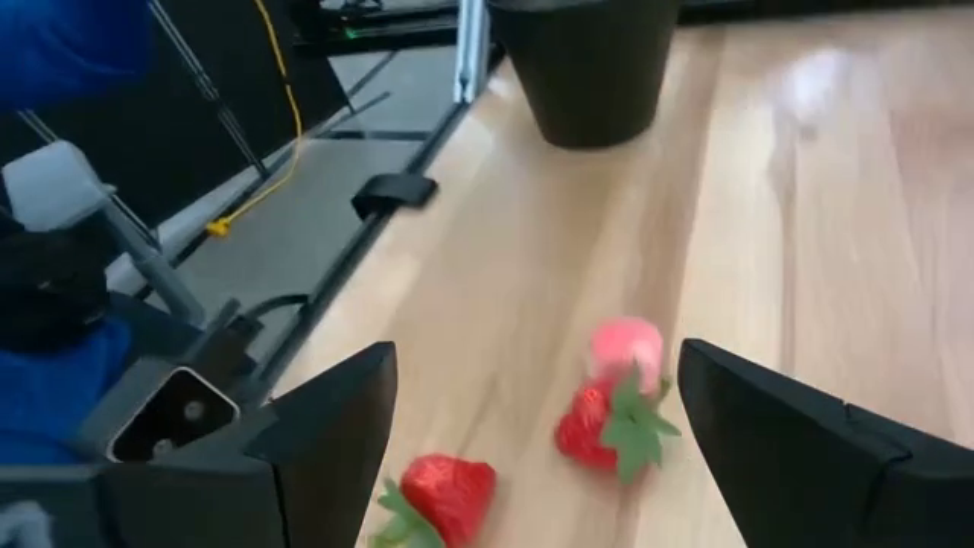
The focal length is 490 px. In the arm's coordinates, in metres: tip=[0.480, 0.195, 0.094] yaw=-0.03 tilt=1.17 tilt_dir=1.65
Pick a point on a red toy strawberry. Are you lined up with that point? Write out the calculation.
Red toy strawberry: at (437, 503)
Going straight down, the gripper lands at: (586, 516)
Error right in the image ≈ -0.047 m
Error up in the image ≈ -0.001 m
Image right, in the arm's axes = (cos(yaw), sin(yaw)) = (cos(-0.03), sin(-0.03)) = (1.000, -0.030)
Image up, in the arm's axes = (-sin(yaw), cos(yaw)) = (0.030, 1.000)
Move = error right * image right + error up * image up = -0.047 * (1.000, -0.030) + (-0.001) * (0.030, 1.000) = (-0.047, 0.000) m
Target = tip + move = (0.480, 0.195) + (-0.047, 0.000) = (0.433, 0.195) m
Length of the move = sqrt((-0.047)^2 + 0.000^2) = 0.047 m
Lined up (within 0.02 m)? 0.047 >= 0.02, so no
